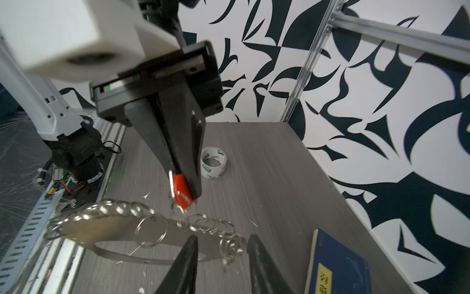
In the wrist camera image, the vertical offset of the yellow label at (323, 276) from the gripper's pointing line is 0.305 m down.
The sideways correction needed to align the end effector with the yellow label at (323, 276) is 0.220 m right.
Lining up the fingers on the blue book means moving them 0.258 m right and 0.310 m down.
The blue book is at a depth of 0.366 m.
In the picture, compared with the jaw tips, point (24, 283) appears lower.
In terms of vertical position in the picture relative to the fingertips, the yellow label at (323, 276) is further down.
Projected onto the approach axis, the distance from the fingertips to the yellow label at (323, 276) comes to 0.138 m.
